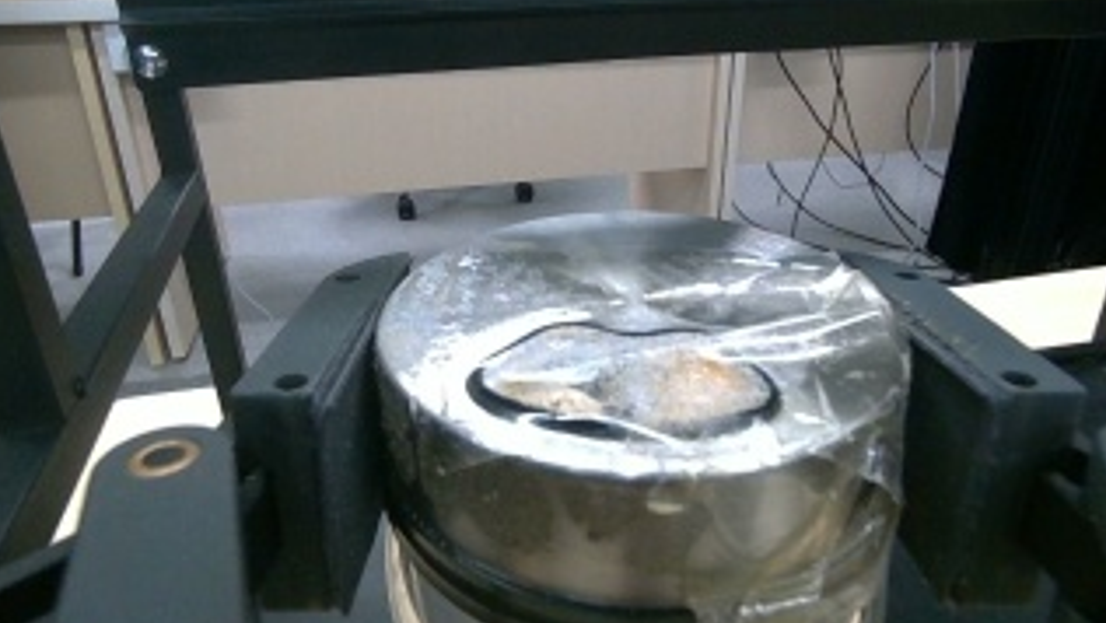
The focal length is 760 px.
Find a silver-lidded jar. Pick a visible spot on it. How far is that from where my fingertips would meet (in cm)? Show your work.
Where the fingertips would meet: at (624, 302), depth: about 11.4 cm
Silver-lidded jar: at (645, 365), depth: about 7.8 cm
Ahead = object depth - fingertip depth = 7.8 - 11.4 = -3.6 cm
Right of the fingertips: about -0.1 cm
Down from the fingertips: about 0.4 cm
Distance = sqrt(ahead^2 + right^2 + down^2) = sqrt((-3.6)^2 + (-0.1)^2 + 0.4^2) = 3.6 cm
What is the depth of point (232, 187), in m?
1.455
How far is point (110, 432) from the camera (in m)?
0.334
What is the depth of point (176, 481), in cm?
6.2
